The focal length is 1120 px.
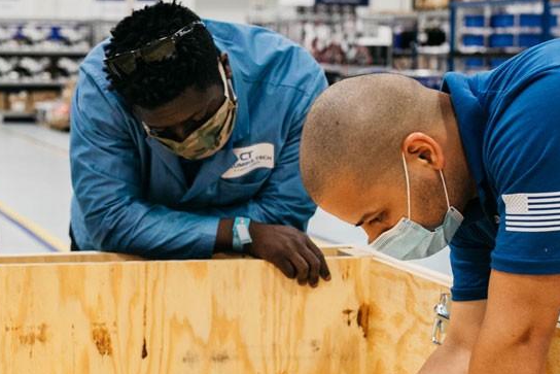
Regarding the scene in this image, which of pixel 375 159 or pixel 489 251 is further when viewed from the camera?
pixel 489 251

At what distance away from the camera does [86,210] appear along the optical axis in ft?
8.08

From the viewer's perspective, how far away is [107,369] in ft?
7.22

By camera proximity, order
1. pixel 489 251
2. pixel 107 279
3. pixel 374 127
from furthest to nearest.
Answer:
pixel 107 279, pixel 489 251, pixel 374 127

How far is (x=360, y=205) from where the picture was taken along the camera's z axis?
154cm

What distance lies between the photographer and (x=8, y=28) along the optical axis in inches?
739

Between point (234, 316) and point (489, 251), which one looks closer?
point (489, 251)

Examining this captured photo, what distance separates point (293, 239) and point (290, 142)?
411 mm

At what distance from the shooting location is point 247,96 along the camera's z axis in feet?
8.64

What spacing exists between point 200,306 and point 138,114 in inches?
16.5

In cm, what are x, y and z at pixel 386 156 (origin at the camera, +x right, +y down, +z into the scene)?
(14, -4, 151)

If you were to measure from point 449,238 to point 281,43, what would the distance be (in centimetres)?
119

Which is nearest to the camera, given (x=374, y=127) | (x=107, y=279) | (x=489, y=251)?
(x=374, y=127)

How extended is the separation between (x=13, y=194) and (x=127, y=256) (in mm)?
7276

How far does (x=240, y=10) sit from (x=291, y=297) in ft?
72.0

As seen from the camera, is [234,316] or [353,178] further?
[234,316]

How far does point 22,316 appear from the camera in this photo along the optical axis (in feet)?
7.02

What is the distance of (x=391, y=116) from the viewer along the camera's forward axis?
4.96 feet

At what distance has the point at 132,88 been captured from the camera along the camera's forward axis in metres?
2.29

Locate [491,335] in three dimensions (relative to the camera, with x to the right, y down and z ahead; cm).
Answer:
(27, 19, 143)

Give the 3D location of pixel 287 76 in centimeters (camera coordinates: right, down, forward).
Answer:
(2, -26, 269)

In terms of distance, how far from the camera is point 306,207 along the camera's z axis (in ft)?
8.86

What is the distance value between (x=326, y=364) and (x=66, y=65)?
17375 millimetres
